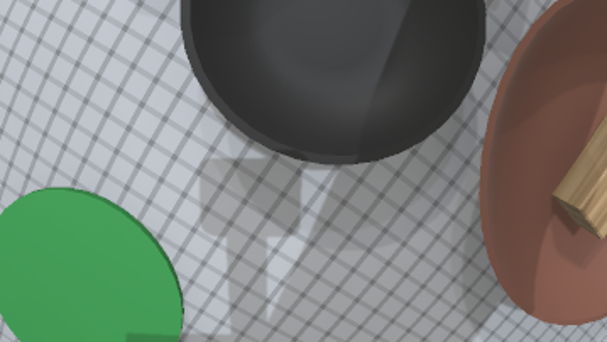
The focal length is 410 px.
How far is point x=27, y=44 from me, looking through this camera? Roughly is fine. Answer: Looks like 13 centimeters.
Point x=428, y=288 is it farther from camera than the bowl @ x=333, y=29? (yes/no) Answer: Yes.
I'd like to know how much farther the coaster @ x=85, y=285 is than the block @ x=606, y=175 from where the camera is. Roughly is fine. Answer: About 2 centimeters.
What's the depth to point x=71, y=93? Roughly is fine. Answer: About 14 centimeters from the camera.
